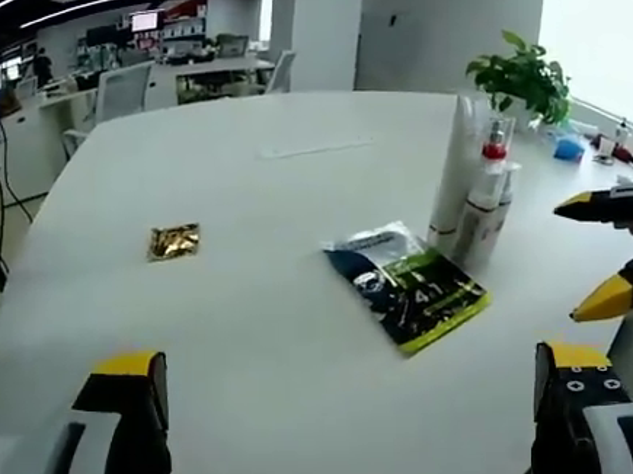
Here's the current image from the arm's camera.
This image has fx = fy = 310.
Question: Which is farther out, the bottles at [479, 201] or the small gold packet at [173, 240]?
Answer: small gold packet

Question: How much is the distance from the bottles at [479, 201] to the small gold packet at [173, 240] (cm)? Just the number.
Answer: 34.0

Question: is the camera less than 200 cm away from point [392, 10]
(yes/no)
Answer: no

Question: does point [365, 329] sit further than 10 cm away from the lens
(yes/no)
Answer: yes

Question: Which one is deeper in the image, point [510, 354] or point [315, 452]?
Answer: point [510, 354]

Question: how far away is point [204, 156] from the camera in this shot
Give it in cm. Just the number.
Answer: 55.3

